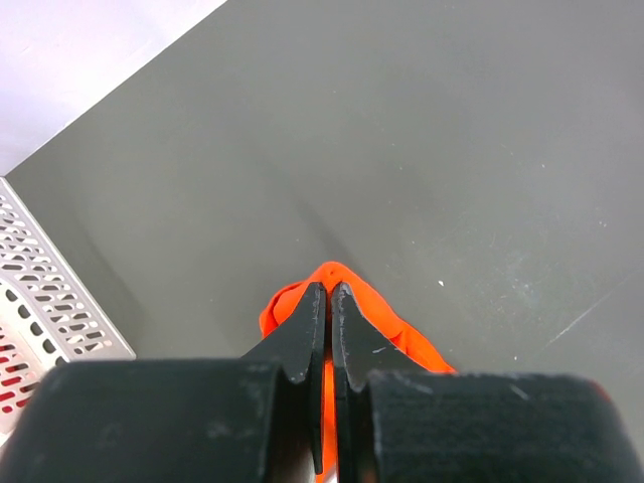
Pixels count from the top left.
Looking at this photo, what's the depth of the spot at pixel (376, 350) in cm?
8.5 centimeters
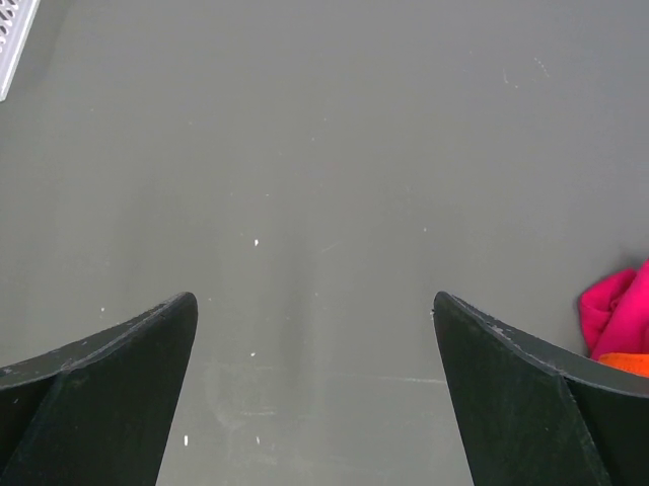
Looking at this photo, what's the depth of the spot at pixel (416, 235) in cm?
39.7 centimeters
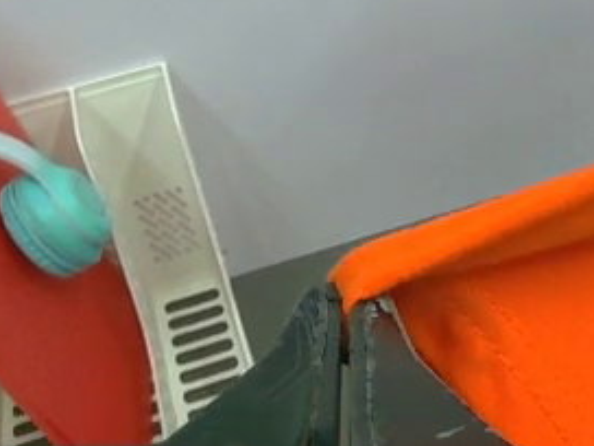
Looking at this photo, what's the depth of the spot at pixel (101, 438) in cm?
66.3 centimeters
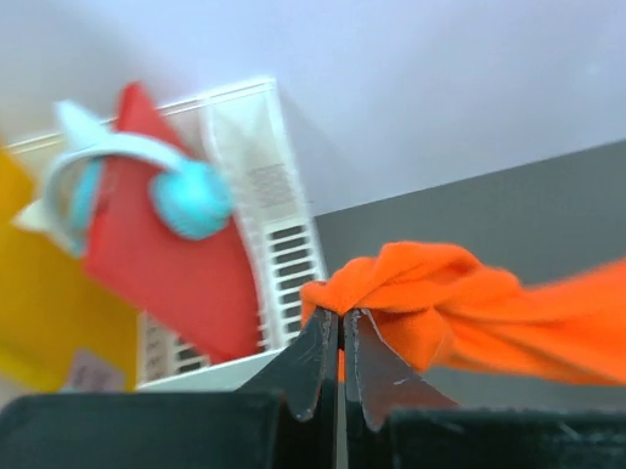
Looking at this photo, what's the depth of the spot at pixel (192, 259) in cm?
52.7 centimeters
